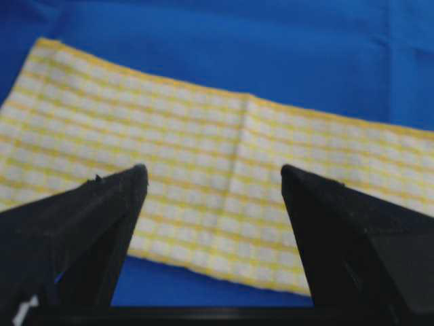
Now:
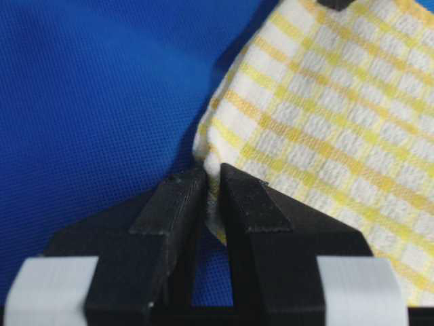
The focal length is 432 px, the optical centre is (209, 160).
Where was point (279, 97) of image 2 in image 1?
[24, 129]
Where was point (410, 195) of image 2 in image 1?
[103, 164]
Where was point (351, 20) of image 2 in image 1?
[65, 77]
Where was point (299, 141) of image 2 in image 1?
[35, 152]
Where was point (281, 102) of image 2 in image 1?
[26, 132]
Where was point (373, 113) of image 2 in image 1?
[80, 128]
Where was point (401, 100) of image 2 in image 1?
[94, 115]
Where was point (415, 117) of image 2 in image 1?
[102, 123]
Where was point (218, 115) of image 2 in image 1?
out of view
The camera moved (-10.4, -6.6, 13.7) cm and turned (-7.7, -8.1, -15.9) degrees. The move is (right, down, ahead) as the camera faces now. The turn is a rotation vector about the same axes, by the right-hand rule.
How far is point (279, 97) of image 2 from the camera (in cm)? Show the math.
In image 1: (24, 129)
Lens distortion: small
Corrected for the turn = (24, 129) rotated by (7.7, 8.1, 15.9) degrees = (111, 33)
Parallax in x = 111 - 279 = -168 px
Pixels from centre = 111 - 209 = -98 px
Depth = (focal length * move right - pixels from centre * move ahead) / parallax = (432 * (-10.4) - (-98) * 13.7) / (-168) = (-4492.8 - (-1342.6)) / (-168) = -3150.2 / (-168) = 18.8 cm
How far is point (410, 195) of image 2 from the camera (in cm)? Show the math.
In image 1: (103, 164)
Lens distortion: small
Corrected for the turn = (103, 164) rotated by (7.7, 8.1, 15.9) degrees = (175, 86)
Parallax in x = 175 - 410 = -235 px
Pixels from centre = 175 - 209 = -34 px
Depth = (focal length * move right - pixels from centre * move ahead) / parallax = (432 * (-10.4) - (-34) * 13.7) / (-235) = (-4492.8 - (-465.8)) / (-235) = -4027 / (-235) = 17.1 cm
